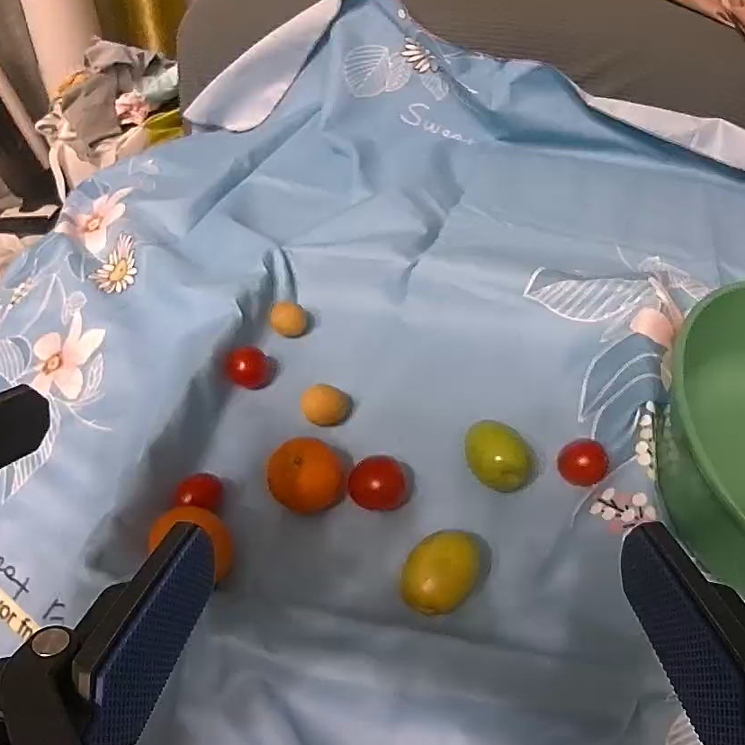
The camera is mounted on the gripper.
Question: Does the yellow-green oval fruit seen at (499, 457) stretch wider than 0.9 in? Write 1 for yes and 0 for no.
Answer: 1

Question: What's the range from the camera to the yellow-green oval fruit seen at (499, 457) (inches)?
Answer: Around 11.5 in.

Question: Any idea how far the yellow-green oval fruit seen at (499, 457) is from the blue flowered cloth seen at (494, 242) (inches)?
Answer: ~8.5 in

